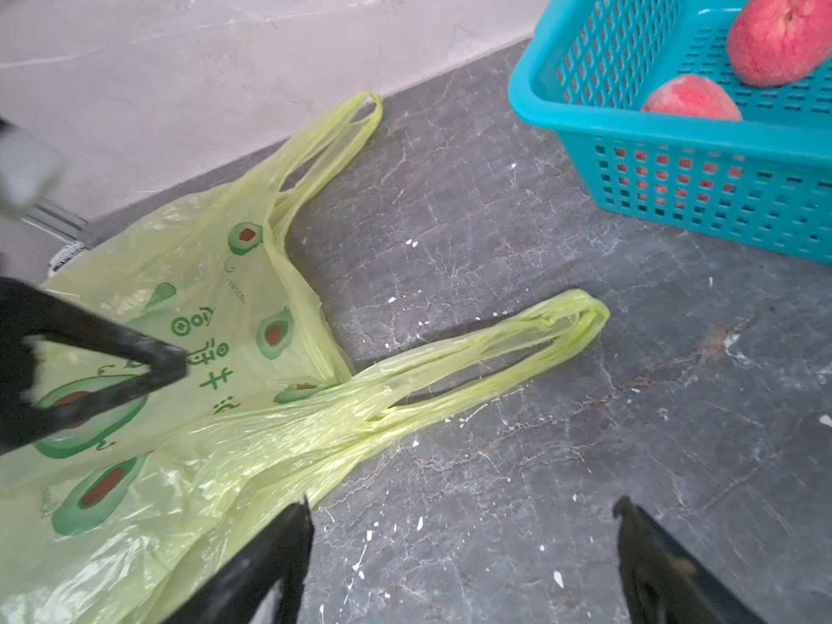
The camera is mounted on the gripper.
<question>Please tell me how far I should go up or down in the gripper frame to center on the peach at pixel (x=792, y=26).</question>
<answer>up: 13.5 cm</answer>
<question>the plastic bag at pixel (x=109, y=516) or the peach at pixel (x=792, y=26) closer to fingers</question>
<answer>plastic bag</answer>
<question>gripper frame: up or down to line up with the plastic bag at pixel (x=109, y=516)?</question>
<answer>down</answer>
